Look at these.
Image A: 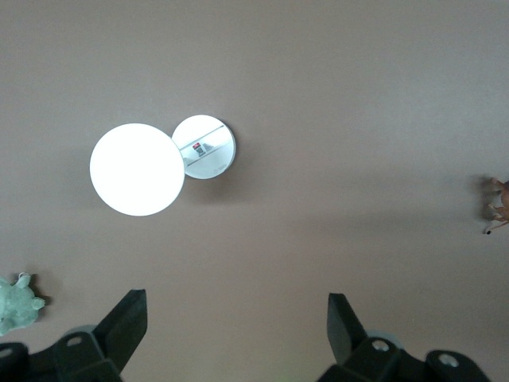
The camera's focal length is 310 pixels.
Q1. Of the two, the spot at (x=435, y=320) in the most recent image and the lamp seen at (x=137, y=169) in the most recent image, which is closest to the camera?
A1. lamp seen at (x=137, y=169) in the most recent image

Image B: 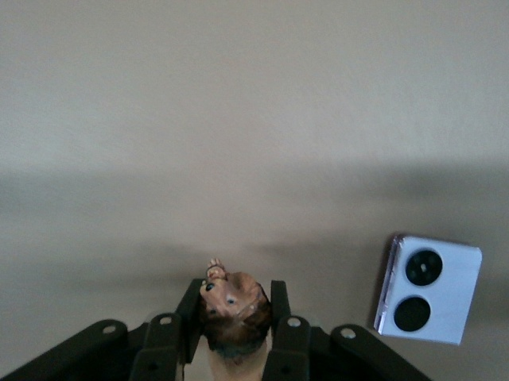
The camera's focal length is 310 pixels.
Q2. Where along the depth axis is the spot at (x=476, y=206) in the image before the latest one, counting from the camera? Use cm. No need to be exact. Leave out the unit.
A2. 60

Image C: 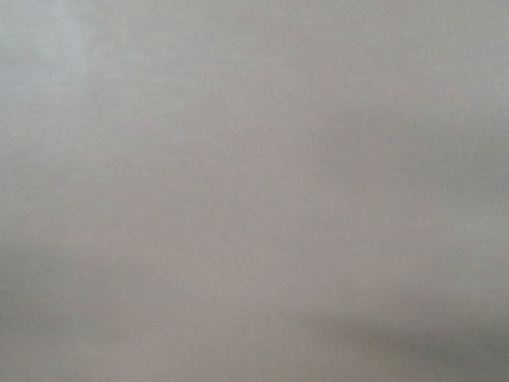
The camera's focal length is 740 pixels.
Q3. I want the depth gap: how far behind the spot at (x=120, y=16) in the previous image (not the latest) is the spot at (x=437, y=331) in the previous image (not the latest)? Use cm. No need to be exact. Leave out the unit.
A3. 3

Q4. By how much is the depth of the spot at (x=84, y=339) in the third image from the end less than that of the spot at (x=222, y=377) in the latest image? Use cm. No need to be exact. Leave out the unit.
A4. 21

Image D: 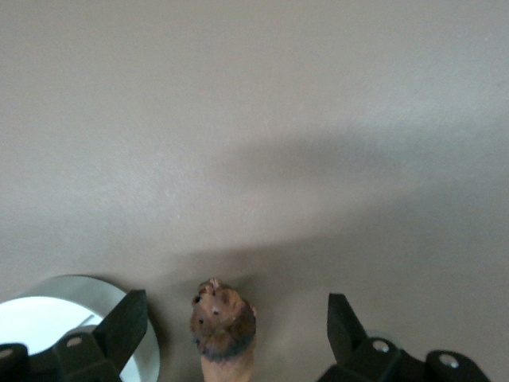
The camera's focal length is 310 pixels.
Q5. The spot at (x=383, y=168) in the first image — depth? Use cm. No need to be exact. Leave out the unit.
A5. 60

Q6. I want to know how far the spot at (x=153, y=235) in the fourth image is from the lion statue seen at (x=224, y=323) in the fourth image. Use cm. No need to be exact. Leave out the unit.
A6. 9

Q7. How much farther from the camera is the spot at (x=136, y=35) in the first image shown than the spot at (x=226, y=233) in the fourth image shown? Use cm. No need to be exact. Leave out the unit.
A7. 36

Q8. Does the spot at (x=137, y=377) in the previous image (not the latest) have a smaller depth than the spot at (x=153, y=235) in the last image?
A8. nope

